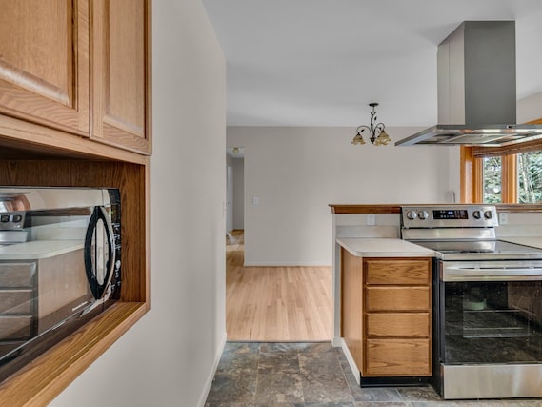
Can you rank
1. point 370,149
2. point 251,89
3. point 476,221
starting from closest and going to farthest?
point 476,221 → point 251,89 → point 370,149

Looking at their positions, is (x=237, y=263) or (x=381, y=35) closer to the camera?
(x=381, y=35)

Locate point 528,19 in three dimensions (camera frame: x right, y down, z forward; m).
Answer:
(1.73, -1.23, 2.41)

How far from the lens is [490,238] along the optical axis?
275 centimetres

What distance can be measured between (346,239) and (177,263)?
156 centimetres

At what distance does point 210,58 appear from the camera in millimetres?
2438

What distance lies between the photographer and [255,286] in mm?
4847

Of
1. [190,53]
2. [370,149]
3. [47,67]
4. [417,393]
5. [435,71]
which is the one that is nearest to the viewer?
[47,67]

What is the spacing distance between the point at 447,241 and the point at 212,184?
1789mm

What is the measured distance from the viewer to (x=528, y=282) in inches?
87.6

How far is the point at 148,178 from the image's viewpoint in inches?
48.0

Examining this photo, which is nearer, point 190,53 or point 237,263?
point 190,53

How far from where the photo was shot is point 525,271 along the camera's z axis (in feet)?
7.10

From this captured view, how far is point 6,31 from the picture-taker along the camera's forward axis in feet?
1.77

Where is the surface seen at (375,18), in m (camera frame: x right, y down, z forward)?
(0.69, -1.21, 2.38)

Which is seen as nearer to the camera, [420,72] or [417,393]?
[417,393]

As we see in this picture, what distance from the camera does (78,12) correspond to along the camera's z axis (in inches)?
28.8

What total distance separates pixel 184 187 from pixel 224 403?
4.44 ft

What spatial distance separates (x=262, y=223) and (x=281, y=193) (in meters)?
0.60

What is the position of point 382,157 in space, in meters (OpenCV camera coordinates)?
(1.89, -0.78, 6.16)

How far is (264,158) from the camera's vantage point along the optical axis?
6.11 metres

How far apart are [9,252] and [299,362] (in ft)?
7.89

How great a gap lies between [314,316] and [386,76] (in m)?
2.51
